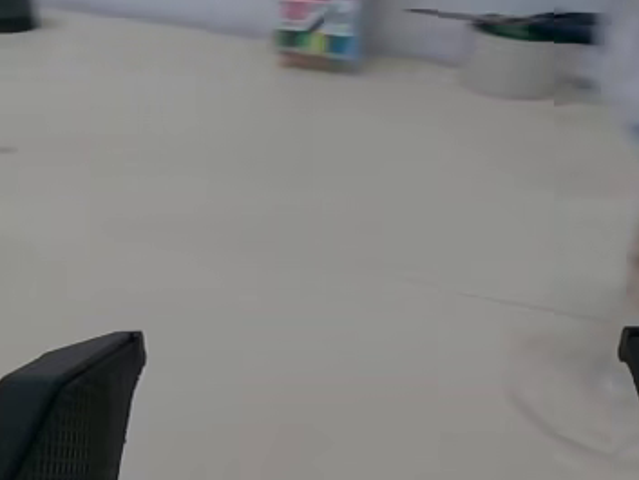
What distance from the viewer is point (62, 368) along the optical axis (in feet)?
0.261

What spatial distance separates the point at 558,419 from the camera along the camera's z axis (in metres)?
0.250

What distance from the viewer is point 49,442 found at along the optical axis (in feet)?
0.226

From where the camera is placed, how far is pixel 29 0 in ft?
2.167

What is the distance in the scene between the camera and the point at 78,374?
7.9 centimetres

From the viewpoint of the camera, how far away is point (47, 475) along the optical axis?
6.8cm
